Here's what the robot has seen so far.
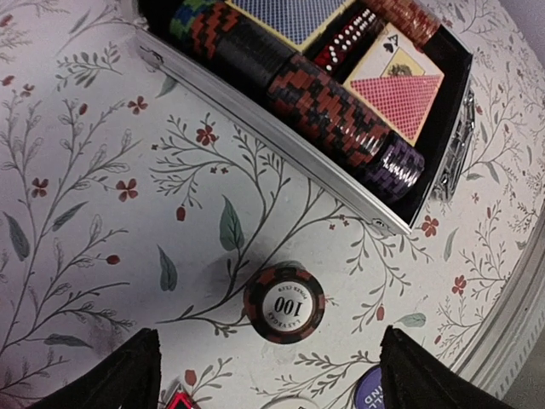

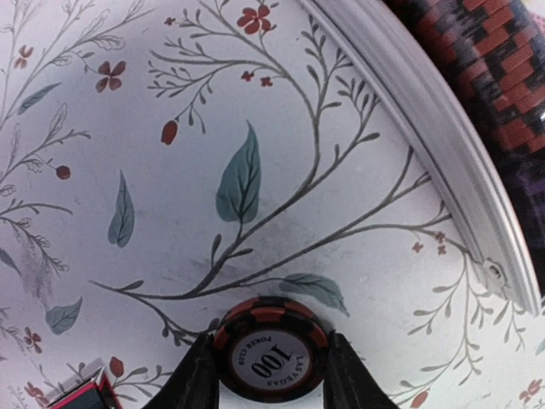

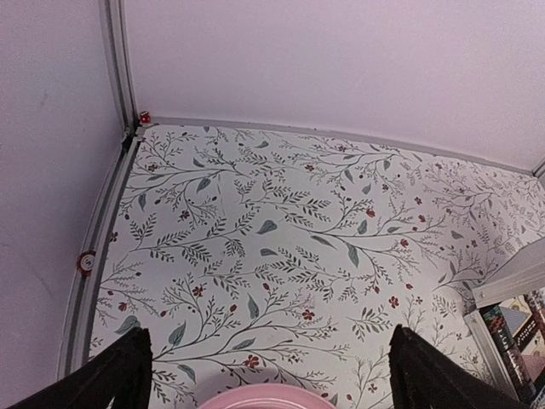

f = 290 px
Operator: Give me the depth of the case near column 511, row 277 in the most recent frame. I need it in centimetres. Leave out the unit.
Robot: 27.8
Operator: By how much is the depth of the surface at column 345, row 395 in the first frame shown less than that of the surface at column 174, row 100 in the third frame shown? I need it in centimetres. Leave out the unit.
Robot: 33.8
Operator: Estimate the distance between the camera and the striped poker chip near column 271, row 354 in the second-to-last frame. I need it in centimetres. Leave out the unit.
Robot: 8.3
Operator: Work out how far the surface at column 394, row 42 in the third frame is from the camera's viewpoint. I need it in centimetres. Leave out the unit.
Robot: 41.9
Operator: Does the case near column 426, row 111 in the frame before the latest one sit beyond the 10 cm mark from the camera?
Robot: No.
